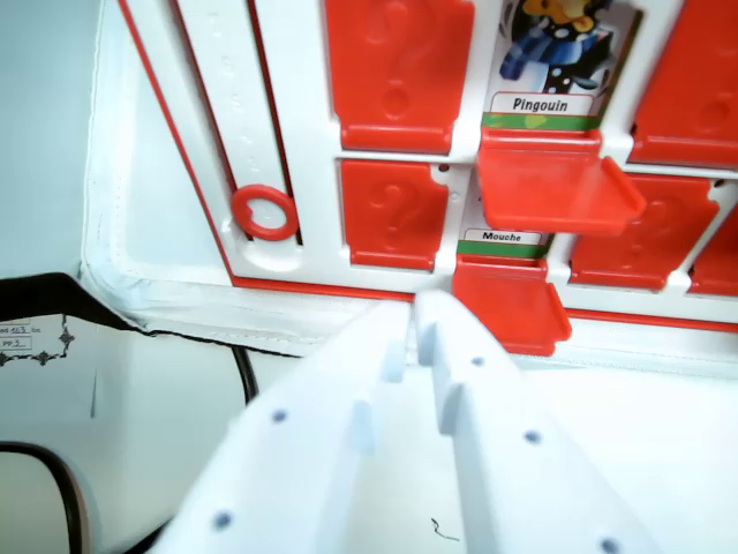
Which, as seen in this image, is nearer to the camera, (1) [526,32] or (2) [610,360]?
(1) [526,32]

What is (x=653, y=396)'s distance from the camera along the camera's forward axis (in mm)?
141

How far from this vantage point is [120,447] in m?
0.16

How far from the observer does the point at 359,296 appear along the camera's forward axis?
0.438 feet

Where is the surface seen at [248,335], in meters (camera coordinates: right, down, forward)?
(-0.045, 0.027, 0.147)

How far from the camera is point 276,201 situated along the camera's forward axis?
0.362 feet

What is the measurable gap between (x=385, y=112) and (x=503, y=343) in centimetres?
5.6

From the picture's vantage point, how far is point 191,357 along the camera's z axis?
0.16 metres

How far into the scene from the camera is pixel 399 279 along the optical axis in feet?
0.41

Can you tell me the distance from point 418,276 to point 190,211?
0.289ft

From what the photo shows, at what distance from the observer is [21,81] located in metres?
0.14

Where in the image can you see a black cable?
[245,372]

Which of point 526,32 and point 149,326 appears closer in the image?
point 526,32

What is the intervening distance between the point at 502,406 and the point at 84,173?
0.17m

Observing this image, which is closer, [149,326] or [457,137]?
[457,137]

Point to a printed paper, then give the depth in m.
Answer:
[35,337], 0.164 m

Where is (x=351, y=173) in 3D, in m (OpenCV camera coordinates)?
(-0.005, -0.022, 0.101)

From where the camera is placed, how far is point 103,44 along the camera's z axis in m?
0.15

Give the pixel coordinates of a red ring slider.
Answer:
(265, 212)

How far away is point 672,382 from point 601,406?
0.03 m

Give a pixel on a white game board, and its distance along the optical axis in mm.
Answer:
[294, 139], 96 mm
